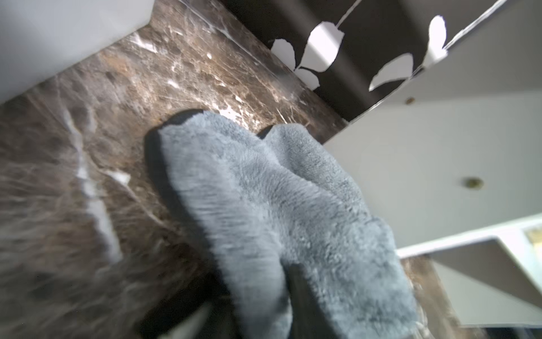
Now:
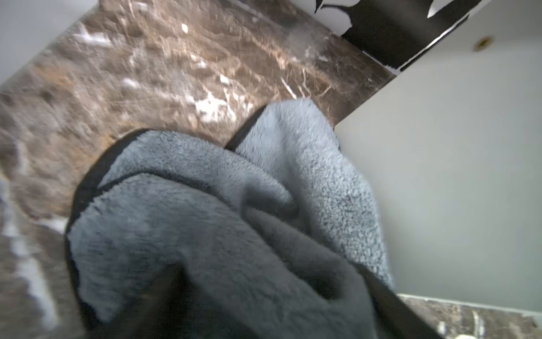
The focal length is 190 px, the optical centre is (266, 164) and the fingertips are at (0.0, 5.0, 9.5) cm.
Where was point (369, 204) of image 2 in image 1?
[356, 187]
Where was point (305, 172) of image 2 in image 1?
[310, 169]
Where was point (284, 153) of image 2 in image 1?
[289, 159]
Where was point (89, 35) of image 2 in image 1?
[142, 43]
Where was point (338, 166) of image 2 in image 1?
[334, 163]
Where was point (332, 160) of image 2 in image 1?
[330, 159]
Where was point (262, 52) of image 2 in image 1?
[263, 87]
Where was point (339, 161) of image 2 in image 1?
[334, 161]
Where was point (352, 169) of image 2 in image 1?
[341, 169]
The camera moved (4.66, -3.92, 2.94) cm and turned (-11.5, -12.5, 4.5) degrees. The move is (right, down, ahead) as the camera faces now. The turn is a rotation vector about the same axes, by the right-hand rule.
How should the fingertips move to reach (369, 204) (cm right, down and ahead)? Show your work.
In image 1: (356, 187)
Lens distortion: small
Without the rotation = (356, 187) rotated by (11.5, 12.5, -4.5) degrees = (414, 139)
Disparity in y = 139 - 204 = -65 px
Pixels from centre = 139 - 164 = -25 px
Depth = (focal length · move down - pixels from centre · move ahead) / disparity = (190 · (-3.92) - (-25) · 2.94) / (-65) = (-744.8 - (-73.5)) / (-65) = -671.3 / (-65) = 10.3 cm
Right of the camera ≈ 5.6 cm
Down from the camera ≈ 2.0 cm
Offset = (right, down, depth) - fingertips = (5.6, 2.0, 10.3) - (0.0, 5.0, 9.5) = (5.6, -3.0, 0.8) cm
Would closing now pinch that exact spot? no
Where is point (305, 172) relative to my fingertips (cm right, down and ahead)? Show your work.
In image 1: (310, 169)
Lens distortion: small
Without the rotation = (310, 169) rotated by (11.5, 12.5, -4.5) degrees = (357, 124)
Disparity in x = 357 - 305 = 52 px
Pixels from centre = 357 - 266 = 91 px
Depth = (focal length · move right - pixels from centre · move ahead) / disparity = (190 · 4.66 - 91 · 2.94) / 52 = (885.4 - 267.54) / 52 = 617.86 / 52 = 11.9 cm
Right of the camera = (x - centre x) · depth / focal length = (305 - 266) · 11.9 / 190 = 2.4 cm
Down from the camera = (y - centre y) · depth / focal length = (172 - 164) · 11.9 / 190 = 0.5 cm
Offset = (right, down, depth) - fingertips = (2.4, 0.5, 11.9) - (0.0, 5.0, 9.5) = (2.4, -4.5, 2.4) cm
Would closing now pinch that exact spot? no
